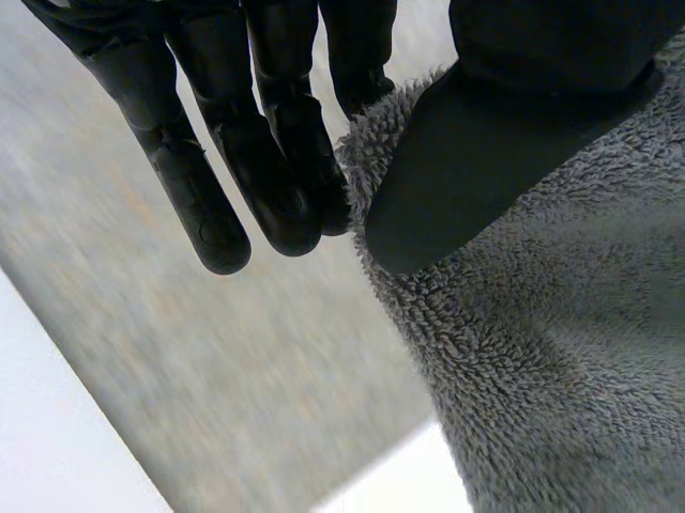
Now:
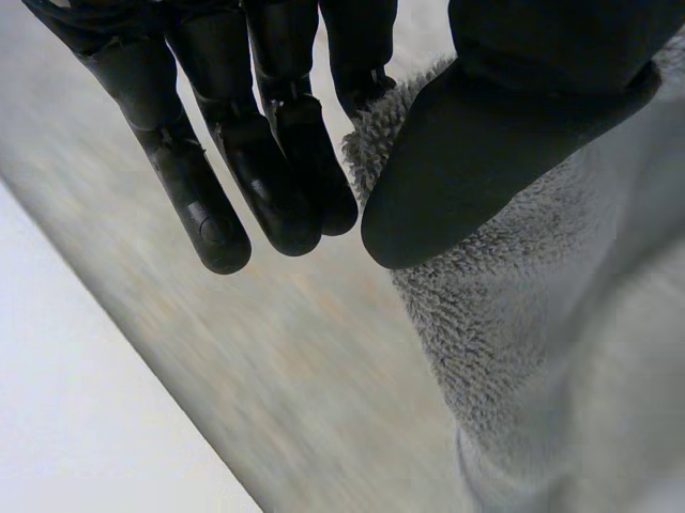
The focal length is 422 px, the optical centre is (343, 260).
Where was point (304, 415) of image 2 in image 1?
[165, 347]
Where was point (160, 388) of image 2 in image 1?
[18, 302]
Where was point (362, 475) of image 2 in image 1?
[205, 400]
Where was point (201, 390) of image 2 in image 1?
[65, 310]
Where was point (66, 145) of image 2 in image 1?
out of view
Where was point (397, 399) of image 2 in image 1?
[248, 345]
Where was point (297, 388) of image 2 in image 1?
[162, 323]
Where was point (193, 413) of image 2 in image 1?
[52, 329]
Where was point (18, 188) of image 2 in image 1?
out of view
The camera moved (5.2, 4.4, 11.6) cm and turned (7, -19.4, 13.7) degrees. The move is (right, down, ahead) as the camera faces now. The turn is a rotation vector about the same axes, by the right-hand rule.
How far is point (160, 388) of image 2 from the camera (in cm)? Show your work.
Same point in image 1: (18, 302)
Lens distortion: small
Without the rotation = (18, 302) rotated by (-7, 19.4, -13.7) degrees = (219, 394)
Disparity in x = 219 − 160 = 59 px
Pixels from centre = 219 − 343 = -124 px
Depth = (focal length × move right − pixels from centre × move ahead) ÷ disparity = (422 × 5.2 − (-124) × 11.6) ÷ 59 = (2194.4 − (-1438.4)) ÷ 59 = 3632.8 ÷ 59 = 61.6 cm
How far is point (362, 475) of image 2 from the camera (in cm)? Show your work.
Same point in image 1: (205, 400)
Lens distortion: small
Without the rotation = (205, 400) rotated by (-7, 19.4, -13.7) degrees = (391, 466)
Disparity in x = 391 − 362 = 29 px
Pixels from centre = 391 − 343 = 48 px
Depth = (focal length × move right − pixels from centre × move ahead) ÷ disparity = (422 × 5.2 − 48 × 11.6) ÷ 29 = (2194.4 − 556.8) ÷ 29 = 1637.6 ÷ 29 = 56.5 cm
